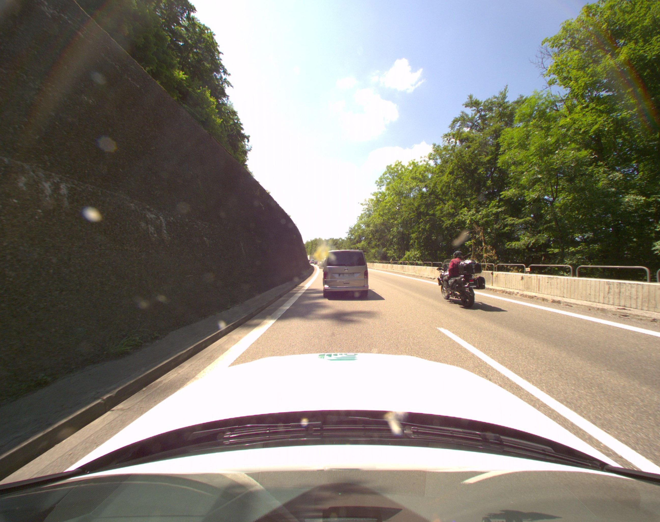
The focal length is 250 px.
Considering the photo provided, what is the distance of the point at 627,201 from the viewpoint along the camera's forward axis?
34.6 feet

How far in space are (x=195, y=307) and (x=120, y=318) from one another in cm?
192

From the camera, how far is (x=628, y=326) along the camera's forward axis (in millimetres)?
5342

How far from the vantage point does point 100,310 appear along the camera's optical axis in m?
3.61

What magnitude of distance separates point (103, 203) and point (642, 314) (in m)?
11.5

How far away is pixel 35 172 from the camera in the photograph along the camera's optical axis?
10.8ft

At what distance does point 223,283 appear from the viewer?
7.54 metres

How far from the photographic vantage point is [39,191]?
3308 millimetres

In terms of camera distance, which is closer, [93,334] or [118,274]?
[93,334]

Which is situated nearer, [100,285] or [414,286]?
[100,285]

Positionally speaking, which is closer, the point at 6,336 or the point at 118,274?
the point at 6,336

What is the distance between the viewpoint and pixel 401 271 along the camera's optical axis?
26888 millimetres

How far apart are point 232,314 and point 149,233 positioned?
2.74 m

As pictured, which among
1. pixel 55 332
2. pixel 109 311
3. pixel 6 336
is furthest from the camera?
pixel 109 311

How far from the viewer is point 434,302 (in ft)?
28.1

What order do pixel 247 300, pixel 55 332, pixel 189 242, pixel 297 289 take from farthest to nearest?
pixel 297 289 → pixel 247 300 → pixel 189 242 → pixel 55 332

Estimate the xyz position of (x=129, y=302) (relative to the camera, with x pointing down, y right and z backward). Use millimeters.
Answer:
(717, -3432, -4143)

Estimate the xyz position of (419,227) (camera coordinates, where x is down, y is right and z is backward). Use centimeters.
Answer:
(-442, 1173, -3419)

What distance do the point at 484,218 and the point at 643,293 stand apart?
18546mm

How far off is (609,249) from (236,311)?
19292 mm

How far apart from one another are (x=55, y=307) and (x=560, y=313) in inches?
405

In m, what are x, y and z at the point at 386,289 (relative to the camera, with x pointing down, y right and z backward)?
(1.53, 2.68, -12.79)

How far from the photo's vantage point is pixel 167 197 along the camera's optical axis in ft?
19.8
